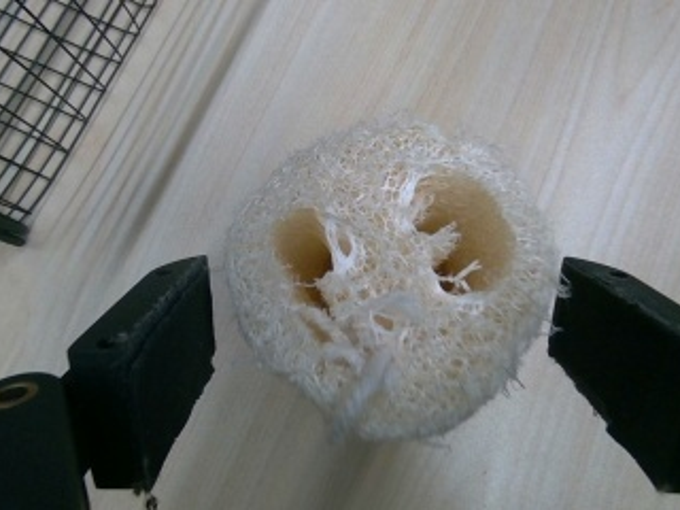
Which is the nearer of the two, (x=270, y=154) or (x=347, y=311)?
(x=347, y=311)

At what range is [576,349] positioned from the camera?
0.090 meters

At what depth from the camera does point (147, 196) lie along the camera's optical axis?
0.166m

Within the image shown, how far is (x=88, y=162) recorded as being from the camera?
168 mm

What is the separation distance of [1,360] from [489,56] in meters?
0.208

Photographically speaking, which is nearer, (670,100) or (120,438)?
(120,438)

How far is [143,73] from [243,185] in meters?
0.059

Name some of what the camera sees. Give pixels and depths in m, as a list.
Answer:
- loofah sponge (392, 283): 0.083 m

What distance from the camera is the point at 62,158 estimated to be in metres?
0.168

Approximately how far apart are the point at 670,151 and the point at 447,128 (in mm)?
83

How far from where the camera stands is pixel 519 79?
6.85 inches

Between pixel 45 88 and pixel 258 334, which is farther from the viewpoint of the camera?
pixel 45 88

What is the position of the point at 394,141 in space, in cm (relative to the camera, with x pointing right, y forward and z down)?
(1.1, 9.1, -2.2)

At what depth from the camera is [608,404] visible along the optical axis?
0.267 feet

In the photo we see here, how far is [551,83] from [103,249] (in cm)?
17.6

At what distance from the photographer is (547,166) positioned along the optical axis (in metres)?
0.169

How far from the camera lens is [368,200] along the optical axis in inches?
3.45

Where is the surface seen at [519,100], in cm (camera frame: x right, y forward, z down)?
(6.8, 17.3, -5.8)
